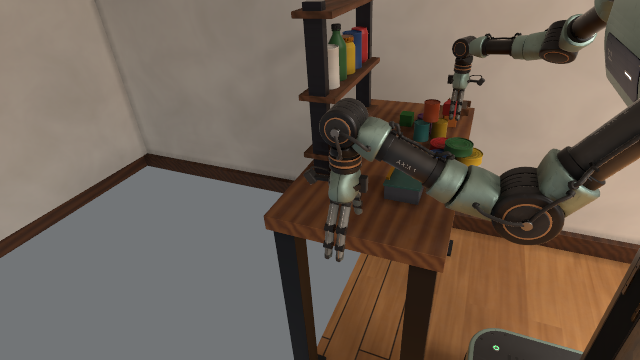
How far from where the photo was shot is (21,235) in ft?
7.361

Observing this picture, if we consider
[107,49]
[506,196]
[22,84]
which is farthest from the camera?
[107,49]

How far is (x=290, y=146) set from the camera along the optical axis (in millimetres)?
2384

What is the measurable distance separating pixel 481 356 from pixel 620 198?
45.45 inches

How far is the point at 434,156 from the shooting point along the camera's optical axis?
0.593m

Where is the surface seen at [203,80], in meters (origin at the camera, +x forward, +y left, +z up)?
(2.392, 0.763, 0.652)

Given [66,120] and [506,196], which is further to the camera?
[66,120]

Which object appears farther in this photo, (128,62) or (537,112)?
(128,62)

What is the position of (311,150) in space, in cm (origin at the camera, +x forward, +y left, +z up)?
(120.9, 2.8, 9.8)

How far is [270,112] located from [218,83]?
39.7 centimetres

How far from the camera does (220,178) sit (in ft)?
9.042

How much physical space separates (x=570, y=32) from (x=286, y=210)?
35.21 inches

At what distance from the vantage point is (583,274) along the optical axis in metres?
1.810

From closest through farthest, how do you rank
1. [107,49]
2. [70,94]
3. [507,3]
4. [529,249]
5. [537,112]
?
[507,3], [537,112], [529,249], [70,94], [107,49]

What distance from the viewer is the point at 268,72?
2166 mm

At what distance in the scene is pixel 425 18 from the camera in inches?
66.39

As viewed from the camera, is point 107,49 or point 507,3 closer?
point 507,3

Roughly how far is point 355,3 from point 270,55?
111.8 centimetres

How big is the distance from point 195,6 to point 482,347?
7.301 feet

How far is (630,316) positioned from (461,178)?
2.084 ft

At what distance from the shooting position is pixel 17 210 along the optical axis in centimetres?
220.0

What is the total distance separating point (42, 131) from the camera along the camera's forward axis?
2.255 metres

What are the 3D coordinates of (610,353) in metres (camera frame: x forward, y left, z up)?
(0.894, -0.711, -0.425)
